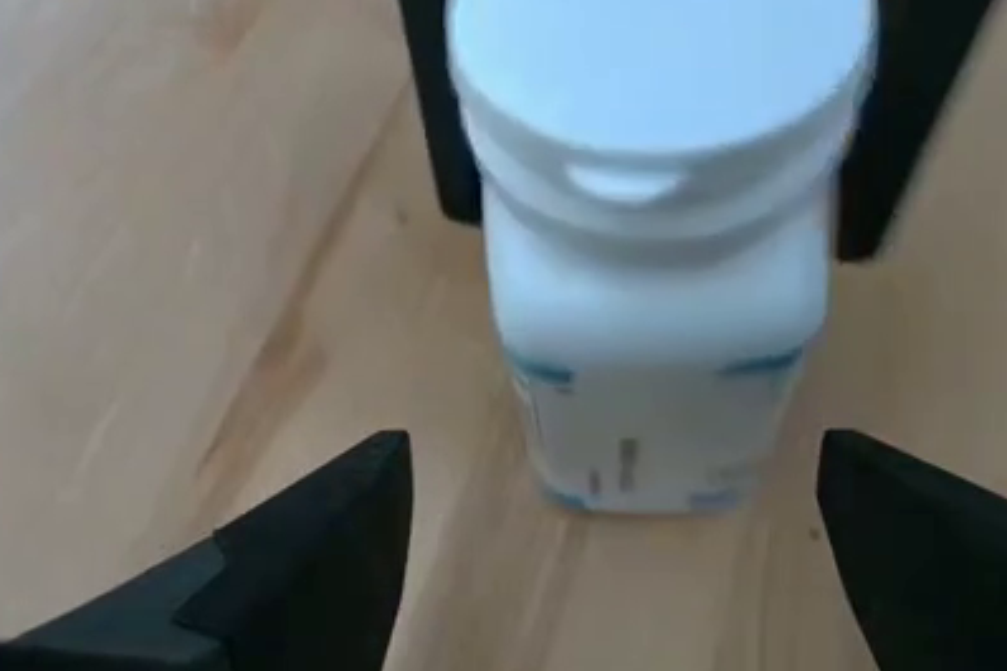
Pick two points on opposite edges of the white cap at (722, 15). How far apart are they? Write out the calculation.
True size ≈ 3.6 cm
Endpoints: (448, 23), (870, 11)
Size in pixels = √((870 − 448)² + (23 − 11)²) = 422 px
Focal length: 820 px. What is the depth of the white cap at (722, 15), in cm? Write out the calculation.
Depth = focal length × true size / size in pixels = 820 × 3.6 / 422 = 7.0 cm
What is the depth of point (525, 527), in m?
0.135
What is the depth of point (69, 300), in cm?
16.6
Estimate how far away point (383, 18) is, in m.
0.198
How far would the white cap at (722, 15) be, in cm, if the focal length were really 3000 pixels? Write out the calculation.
Depth = focal length × true size / size in pixels = 3000 × 3.6 / 422 = 25.6 cm
